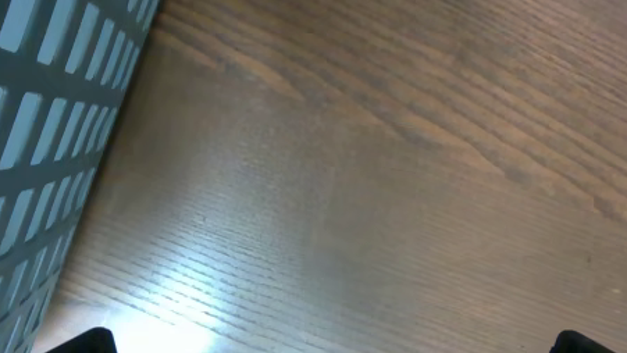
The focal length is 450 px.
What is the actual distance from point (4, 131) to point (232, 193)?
0.189m

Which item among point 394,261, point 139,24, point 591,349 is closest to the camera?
point 591,349

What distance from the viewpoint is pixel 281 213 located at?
1.071ft

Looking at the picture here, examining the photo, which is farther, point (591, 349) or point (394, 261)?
point (394, 261)

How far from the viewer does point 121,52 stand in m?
0.229

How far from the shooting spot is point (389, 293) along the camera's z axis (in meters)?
0.338

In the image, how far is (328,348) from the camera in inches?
13.23

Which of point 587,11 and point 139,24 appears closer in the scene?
point 139,24

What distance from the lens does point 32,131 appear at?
15.8 cm

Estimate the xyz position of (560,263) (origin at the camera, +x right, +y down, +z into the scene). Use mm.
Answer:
(198, 69, 349)

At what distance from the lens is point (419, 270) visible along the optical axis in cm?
33.9

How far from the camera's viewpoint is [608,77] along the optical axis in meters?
0.344

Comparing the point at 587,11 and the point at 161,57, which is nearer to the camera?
the point at 161,57

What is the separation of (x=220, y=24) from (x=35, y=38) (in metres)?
0.190

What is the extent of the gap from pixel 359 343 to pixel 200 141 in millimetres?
191

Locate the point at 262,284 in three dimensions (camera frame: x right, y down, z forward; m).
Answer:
(-0.037, 0.079, 0.328)

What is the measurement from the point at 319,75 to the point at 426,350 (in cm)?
22.5

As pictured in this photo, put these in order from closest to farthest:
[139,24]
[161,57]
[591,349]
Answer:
[591,349], [139,24], [161,57]

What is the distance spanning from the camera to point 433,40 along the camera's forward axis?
0.329m

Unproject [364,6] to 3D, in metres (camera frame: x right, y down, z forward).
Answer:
(0.037, -0.120, 0.323)

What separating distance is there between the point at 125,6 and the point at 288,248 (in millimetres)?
188

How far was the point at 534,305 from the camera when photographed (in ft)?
1.146

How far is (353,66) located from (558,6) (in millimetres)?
164
